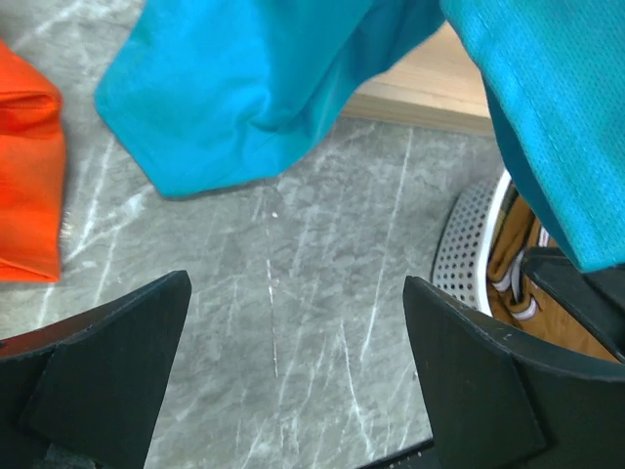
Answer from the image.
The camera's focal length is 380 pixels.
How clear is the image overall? Fairly clear, slightly soft
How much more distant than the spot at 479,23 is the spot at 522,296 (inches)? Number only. 10.5
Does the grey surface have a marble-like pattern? Yes, it does
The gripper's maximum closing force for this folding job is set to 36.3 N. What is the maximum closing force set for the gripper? 36.3 N
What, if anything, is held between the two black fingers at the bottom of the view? Nothing is held between the two black fingers, which are open.
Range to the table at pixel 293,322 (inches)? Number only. 14.2
